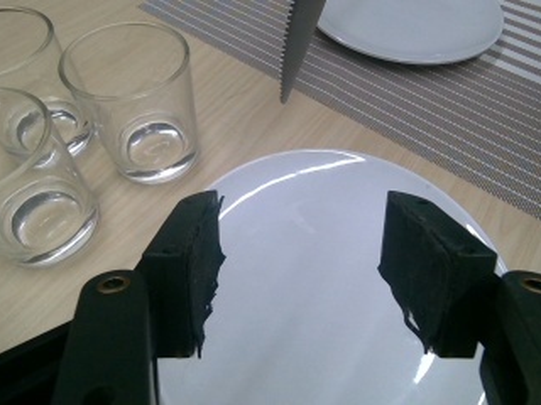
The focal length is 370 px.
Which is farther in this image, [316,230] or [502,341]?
[316,230]

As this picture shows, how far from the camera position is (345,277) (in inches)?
8.89

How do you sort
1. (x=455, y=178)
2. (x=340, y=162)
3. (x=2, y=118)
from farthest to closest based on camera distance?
1. (x=455, y=178)
2. (x=340, y=162)
3. (x=2, y=118)

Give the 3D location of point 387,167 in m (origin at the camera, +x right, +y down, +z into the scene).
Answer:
(0.080, -0.024, 0.249)

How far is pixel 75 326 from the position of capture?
5.9 cm

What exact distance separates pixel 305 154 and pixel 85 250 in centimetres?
15.9

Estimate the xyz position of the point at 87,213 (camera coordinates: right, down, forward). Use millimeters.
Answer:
(-115, 7, 229)

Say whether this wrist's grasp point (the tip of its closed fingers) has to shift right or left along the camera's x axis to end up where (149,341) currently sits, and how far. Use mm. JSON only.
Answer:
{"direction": "left", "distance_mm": 29}

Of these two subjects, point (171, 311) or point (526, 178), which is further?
point (526, 178)

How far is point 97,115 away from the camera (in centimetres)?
20.6

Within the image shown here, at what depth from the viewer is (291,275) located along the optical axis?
0.739ft

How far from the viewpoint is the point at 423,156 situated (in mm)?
286

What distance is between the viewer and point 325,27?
347 millimetres

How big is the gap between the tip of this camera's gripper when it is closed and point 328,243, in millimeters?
130

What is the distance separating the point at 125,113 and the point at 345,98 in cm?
19.1

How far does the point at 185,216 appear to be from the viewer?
3.58 inches

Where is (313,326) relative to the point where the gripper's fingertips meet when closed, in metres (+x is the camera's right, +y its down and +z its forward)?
(0.014, 0.065, 0.097)

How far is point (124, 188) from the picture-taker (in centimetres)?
26.3

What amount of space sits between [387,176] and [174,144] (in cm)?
14.5

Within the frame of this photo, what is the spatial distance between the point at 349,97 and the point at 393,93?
40 millimetres

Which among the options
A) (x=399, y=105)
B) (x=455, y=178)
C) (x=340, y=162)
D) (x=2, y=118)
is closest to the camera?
(x=2, y=118)

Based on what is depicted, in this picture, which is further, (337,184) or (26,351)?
(337,184)

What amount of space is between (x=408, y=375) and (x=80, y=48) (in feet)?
0.88

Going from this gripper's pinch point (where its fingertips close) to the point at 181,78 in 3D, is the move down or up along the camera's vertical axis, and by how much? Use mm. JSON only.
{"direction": "up", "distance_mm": 78}

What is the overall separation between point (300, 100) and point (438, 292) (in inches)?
10.47

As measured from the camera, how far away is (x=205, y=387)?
182mm

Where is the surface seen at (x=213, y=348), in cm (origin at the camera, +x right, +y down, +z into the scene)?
(-3.0, 7.9, 19.6)
